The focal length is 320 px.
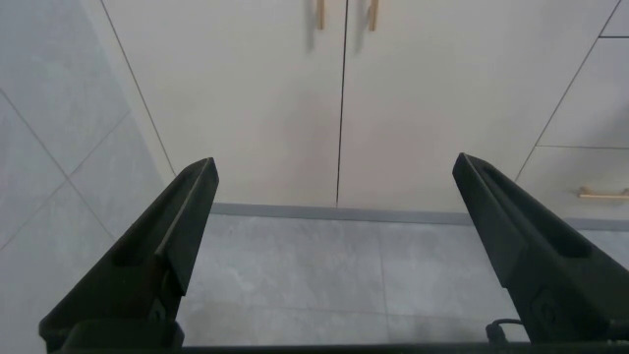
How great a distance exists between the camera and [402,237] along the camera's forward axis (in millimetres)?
941

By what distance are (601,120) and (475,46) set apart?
1.080 feet

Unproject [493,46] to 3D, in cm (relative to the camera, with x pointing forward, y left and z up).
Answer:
(54.4, -30.9, 22.8)

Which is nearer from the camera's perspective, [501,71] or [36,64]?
[36,64]

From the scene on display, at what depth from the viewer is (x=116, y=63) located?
619 mm

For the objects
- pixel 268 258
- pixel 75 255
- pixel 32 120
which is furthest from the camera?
pixel 268 258

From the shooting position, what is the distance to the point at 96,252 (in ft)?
2.033

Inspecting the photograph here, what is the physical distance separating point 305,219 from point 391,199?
0.961ft

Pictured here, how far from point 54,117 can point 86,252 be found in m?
0.249

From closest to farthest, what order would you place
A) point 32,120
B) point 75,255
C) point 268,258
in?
point 32,120, point 75,255, point 268,258

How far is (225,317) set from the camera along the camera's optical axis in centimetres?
78.6

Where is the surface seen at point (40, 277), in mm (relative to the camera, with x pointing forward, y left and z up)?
(504, 431, -155)

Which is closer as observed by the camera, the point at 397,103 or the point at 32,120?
the point at 32,120

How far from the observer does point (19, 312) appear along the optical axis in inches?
18.58

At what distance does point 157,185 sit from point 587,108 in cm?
96.2

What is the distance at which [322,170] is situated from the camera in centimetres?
77.8

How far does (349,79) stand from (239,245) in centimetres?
58.1

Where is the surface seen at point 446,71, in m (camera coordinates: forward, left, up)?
(0.580, -0.242, 0.197)

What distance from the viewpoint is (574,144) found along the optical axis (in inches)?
26.52

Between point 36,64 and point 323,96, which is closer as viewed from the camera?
point 36,64

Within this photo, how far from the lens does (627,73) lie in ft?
1.863

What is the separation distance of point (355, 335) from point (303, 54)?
0.624m

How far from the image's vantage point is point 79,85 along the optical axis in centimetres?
55.3
